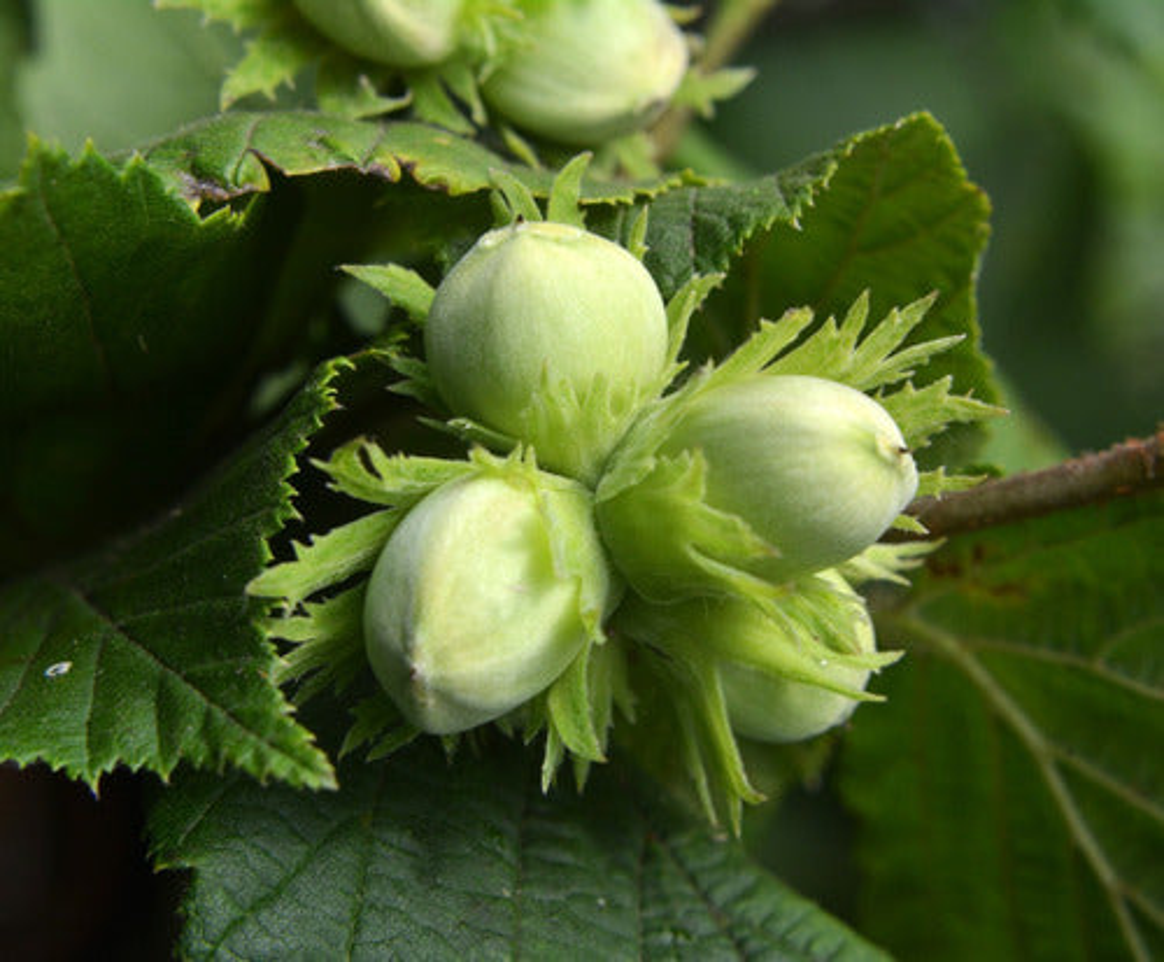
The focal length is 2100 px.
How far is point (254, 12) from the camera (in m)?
0.178
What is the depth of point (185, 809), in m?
0.153
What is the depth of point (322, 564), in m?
0.144
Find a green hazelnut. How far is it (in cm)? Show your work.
Location: (485, 597)
Endpoints: (399, 706), (573, 483)
Apparent size = √((573 − 399)² + (706 − 483)²) = 283 px
Real size ≈ 1.9 cm
Distance = focal length × real size ÷ apparent size = 2100 × 1.9 ÷ 283 = 14.1 cm
